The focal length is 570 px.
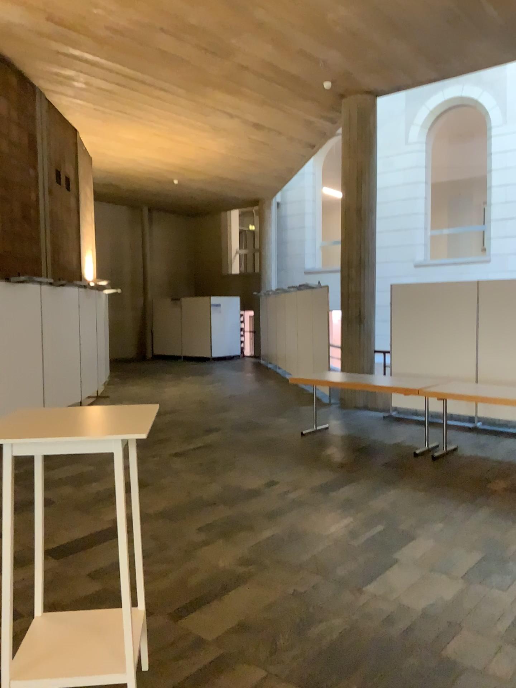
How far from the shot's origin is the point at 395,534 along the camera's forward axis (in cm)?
395

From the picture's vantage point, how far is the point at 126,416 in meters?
2.24

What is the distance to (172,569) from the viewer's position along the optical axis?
11.3 feet

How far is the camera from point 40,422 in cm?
215

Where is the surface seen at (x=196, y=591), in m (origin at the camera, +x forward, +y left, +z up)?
(3.19, 0.34, -1.42)

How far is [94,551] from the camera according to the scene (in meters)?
3.72

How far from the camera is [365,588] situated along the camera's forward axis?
3221 millimetres

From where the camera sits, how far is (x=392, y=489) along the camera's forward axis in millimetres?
4902

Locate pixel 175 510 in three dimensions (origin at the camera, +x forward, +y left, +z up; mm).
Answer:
(4453, 638, -1352)

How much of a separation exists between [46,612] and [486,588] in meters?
2.35

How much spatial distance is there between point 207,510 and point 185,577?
109cm

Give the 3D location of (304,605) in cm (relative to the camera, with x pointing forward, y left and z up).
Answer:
(306, -25, -143)

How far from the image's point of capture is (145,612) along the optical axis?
2.97 meters

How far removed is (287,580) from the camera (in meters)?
3.32
